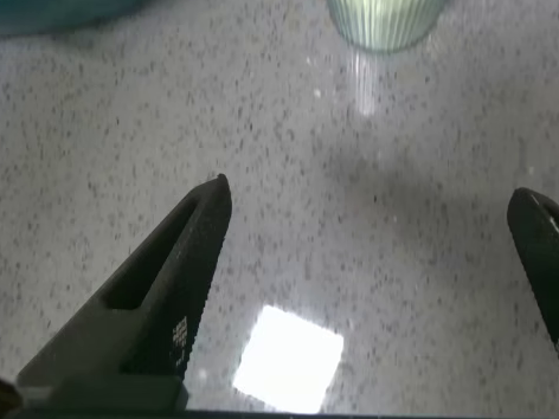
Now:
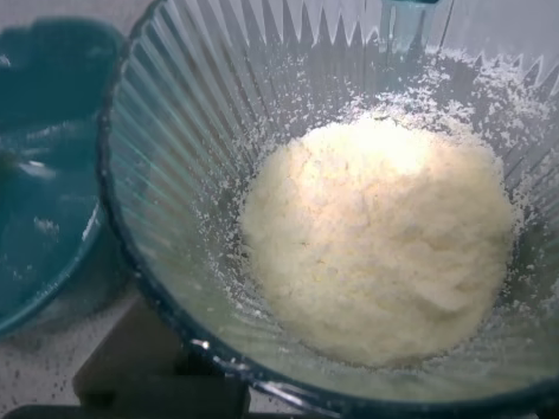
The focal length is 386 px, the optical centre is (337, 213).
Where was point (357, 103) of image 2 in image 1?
out of view
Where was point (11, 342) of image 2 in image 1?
[66, 42]
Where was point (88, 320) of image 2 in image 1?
[129, 20]
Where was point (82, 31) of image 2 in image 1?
out of view
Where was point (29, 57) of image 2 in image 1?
out of view
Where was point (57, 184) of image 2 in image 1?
out of view
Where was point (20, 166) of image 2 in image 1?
out of view
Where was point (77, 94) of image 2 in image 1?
out of view
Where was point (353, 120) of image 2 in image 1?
out of view
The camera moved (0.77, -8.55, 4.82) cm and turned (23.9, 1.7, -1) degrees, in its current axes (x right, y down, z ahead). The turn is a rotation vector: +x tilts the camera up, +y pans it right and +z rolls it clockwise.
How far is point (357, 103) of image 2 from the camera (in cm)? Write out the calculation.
In image 1: out of view, so can't triangulate
Depth by eye: about 12.6 cm
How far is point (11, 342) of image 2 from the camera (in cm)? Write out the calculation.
In image 1: (66, 42)
Lens distortion: small
With the camera's turn undone = (66, 42) rotated by (-23.9, -1.7, 1) degrees = (75, 207)
Disparity in y = 207 - 342 = -135 px
Pixels from centre = 207 - 213 = -6 px
Depth = (focal length * move down - pixels from centre * move ahead) / disparity = (386 * (-8.55) - (-6) * 4.82) / (-135) = (-3300.3 - (-28.92)) / (-135) = -3271.38 / (-135) = 24.2 cm
